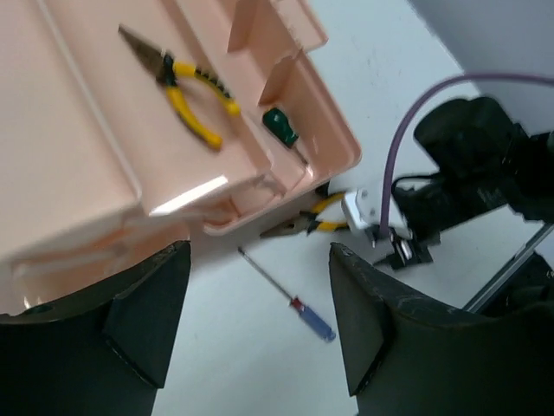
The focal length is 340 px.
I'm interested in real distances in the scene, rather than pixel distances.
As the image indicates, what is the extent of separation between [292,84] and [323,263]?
253mm

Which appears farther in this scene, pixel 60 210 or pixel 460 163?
pixel 460 163

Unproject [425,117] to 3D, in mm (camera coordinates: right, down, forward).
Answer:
(154, -93, 335)

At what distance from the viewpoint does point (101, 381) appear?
0.076m

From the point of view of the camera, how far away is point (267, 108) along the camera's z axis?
51.3 cm

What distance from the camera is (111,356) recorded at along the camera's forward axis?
79mm

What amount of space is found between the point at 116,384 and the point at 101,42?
0.359 meters

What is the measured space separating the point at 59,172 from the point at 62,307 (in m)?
0.203

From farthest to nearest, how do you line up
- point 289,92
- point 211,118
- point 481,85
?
point 481,85, point 289,92, point 211,118

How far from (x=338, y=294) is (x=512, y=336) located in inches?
3.55

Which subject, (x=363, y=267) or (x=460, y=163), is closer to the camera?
(x=363, y=267)

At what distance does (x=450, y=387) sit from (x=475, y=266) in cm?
56.5

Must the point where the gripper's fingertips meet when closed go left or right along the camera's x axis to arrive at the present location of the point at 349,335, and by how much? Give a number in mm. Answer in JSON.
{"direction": "right", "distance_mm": 31}

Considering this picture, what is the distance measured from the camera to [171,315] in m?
0.125

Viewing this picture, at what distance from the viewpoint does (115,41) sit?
0.344m

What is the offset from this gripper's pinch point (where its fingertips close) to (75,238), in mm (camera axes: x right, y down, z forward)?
(-126, 2, 78)

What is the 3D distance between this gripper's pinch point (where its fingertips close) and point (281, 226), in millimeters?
325

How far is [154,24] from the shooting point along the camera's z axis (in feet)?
1.176

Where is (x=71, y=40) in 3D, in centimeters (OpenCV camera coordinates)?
(-19.6, -16.8, 33.1)

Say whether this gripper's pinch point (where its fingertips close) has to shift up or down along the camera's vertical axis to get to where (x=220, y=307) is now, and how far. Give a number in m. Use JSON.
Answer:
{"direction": "down", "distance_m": 0.105}

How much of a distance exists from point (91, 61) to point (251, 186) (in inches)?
7.89

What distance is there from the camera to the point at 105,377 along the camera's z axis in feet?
0.251

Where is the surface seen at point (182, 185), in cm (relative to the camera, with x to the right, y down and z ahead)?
(-8.4, -2.4, 32.3)

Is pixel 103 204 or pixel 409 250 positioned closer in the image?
pixel 103 204

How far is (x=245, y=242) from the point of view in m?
0.460

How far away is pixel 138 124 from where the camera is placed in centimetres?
32.9

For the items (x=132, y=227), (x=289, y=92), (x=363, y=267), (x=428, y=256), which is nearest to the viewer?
(x=363, y=267)
